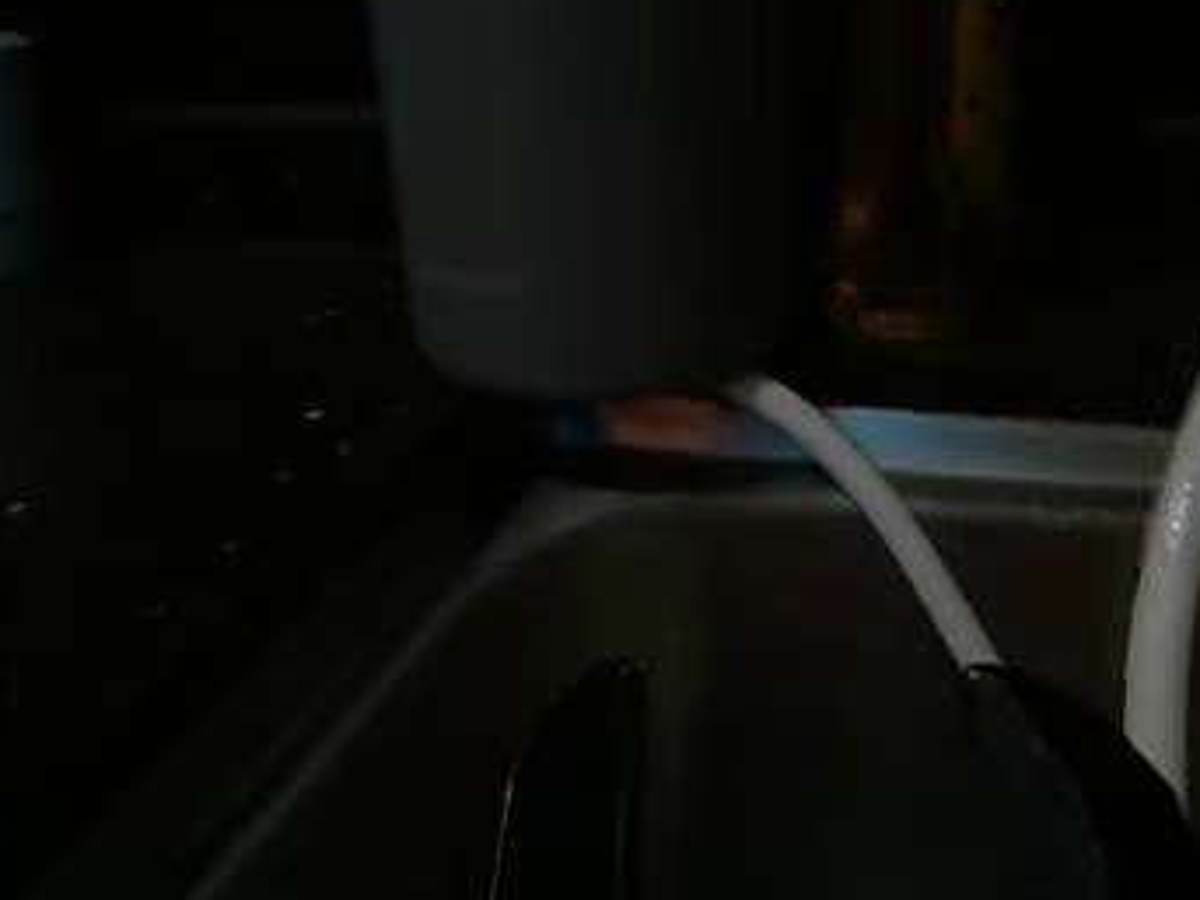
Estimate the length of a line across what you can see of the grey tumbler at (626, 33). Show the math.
Physical span: about 12.4 cm
Opposite edges: (376, 33), (830, 33)
Span in the image = 830 - 376 = 454 px
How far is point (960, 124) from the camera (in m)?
0.41
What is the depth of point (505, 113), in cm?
36.2
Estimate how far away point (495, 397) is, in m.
0.41
